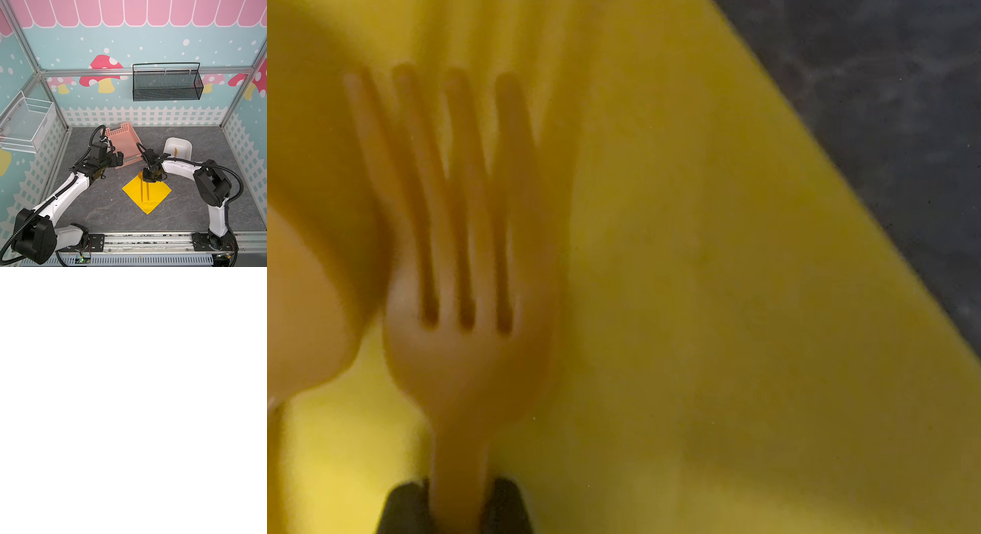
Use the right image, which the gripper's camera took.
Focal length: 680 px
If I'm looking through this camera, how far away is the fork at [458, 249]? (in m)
0.078 m.
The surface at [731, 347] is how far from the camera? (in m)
0.087 m.
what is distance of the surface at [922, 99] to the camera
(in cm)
7.4 cm.
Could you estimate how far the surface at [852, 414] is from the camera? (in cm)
9.0 cm.
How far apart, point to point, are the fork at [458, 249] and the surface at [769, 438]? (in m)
0.043 m.
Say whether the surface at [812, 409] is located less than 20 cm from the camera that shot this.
Yes.
